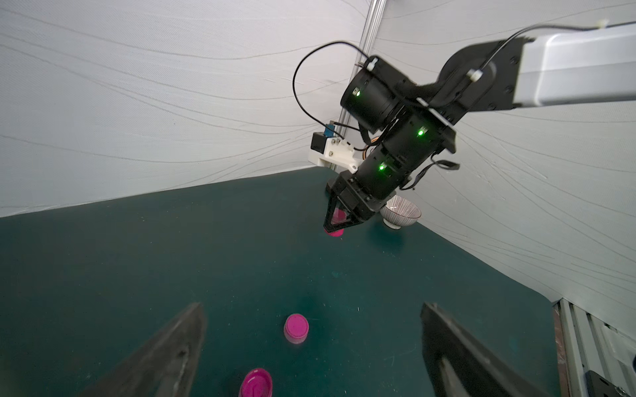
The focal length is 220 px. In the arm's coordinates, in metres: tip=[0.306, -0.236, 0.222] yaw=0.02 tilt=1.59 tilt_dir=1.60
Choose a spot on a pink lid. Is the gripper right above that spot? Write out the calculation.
Pink lid: at (257, 382)
Spot straight below the gripper: below the image
Offset right in the image ≈ -0.016 m
Offset up in the image ≈ 0.061 m
Image right, in the arm's axes = (cos(yaw), sin(yaw)) = (cos(0.02), sin(0.02)) = (1.000, 0.020)
Image up, in the arm's axes = (-sin(yaw), cos(yaw)) = (-0.020, 1.000)
Move = offset right × image right + offset up × image up = -0.016 × (1.000, 0.020) + 0.061 × (-0.020, 1.000) = (-0.017, 0.061) m
Goal = tip + move = (0.306, -0.236) + (-0.017, 0.061) = (0.289, -0.175) m
Length of the move = √((-0.017)² + 0.061²) = 0.063 m
Lined up (within 0.02 m)? 0.063 ≥ 0.02, so no
